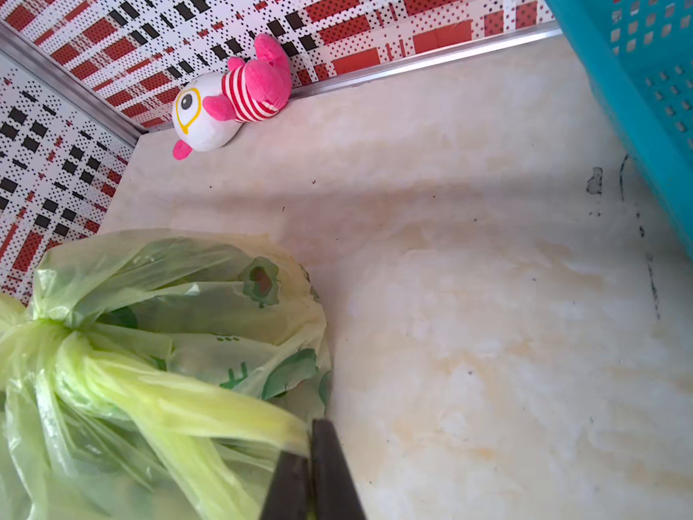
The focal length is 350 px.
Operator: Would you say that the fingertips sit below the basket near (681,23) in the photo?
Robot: yes
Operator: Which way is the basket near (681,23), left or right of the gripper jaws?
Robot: right
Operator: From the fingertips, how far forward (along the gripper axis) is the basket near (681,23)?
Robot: approx. 244 millimeters
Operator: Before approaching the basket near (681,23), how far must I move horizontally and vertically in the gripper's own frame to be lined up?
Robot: 278 millimeters to the right / 117 millimeters up
